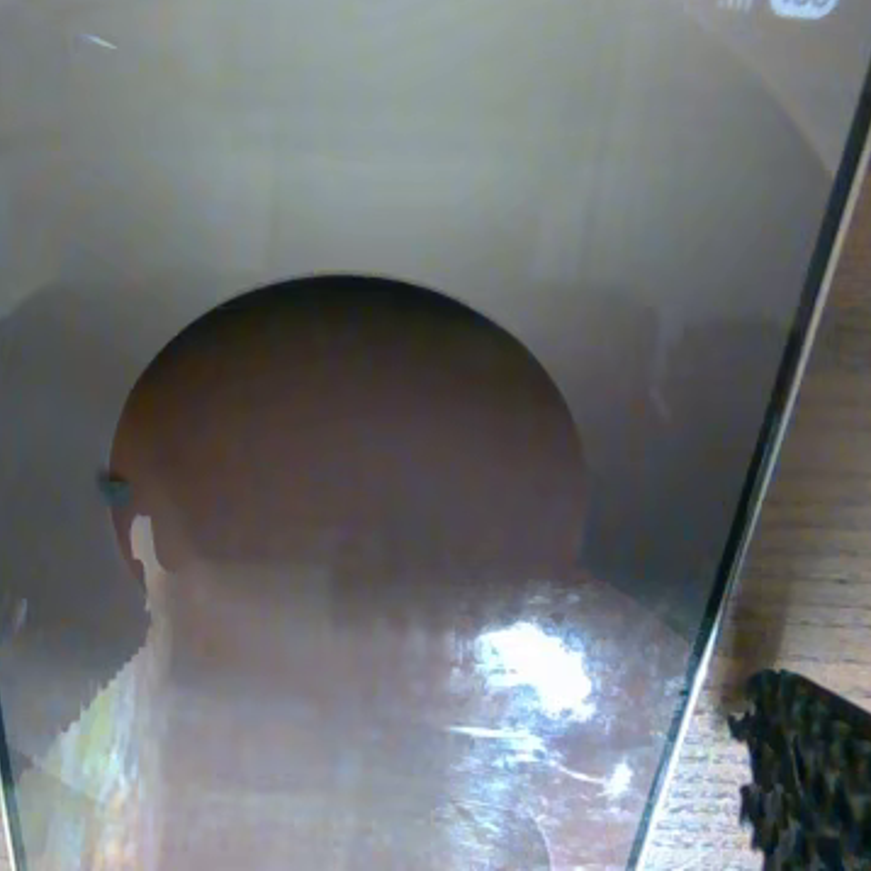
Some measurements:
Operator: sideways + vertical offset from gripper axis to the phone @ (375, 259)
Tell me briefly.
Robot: Jog 0.1 cm right and 5.5 cm up.
